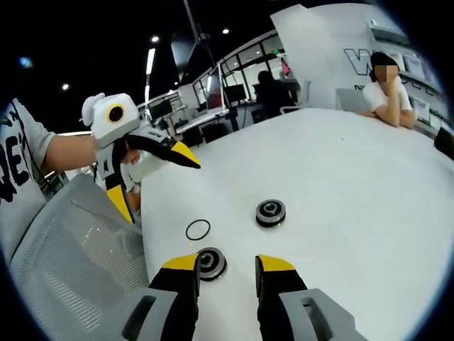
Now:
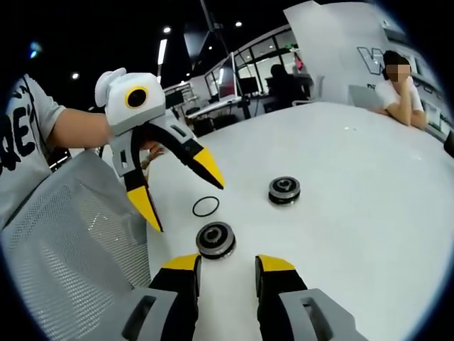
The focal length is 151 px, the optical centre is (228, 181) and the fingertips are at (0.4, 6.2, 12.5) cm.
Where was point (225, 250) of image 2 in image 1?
[219, 273]
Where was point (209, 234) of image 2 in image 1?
[202, 260]
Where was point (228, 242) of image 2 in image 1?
[220, 266]
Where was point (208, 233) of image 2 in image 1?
[201, 259]
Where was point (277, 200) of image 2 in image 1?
[265, 224]
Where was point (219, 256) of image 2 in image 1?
[213, 278]
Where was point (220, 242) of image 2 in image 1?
[213, 266]
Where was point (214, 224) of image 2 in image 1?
[206, 249]
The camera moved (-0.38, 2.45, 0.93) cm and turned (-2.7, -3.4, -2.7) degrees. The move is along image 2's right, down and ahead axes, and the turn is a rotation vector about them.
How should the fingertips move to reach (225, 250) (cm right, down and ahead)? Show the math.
Same point in image 1: (219, 273)
Lens distortion: too large to triangulate
Depth ≈ 13.5 cm
Right of the camera ≈ -0.2 cm
Down from the camera ≈ 6.7 cm
Offset = (right, down, depth) - fingertips = (-0.2, 6.7, 13.5) - (0.4, 6.2, 12.5) = (-0.6, 0.5, 1.0) cm
If I closed now, would that point be between the fingertips? maybe
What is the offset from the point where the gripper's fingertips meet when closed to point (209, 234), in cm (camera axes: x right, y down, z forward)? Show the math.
Same point in image 1: (202, 260)
Lens distortion: too large to triangulate
Depth ≈ 14.9 cm
Right of the camera ≈ -2.0 cm
Down from the camera ≈ 5.6 cm
Offset = (right, down, depth) - fingertips = (-2.0, 5.6, 14.9) - (0.4, 6.2, 12.5) = (-2.4, -0.6, 2.4) cm
If I closed now, would that point be between the fingertips? no
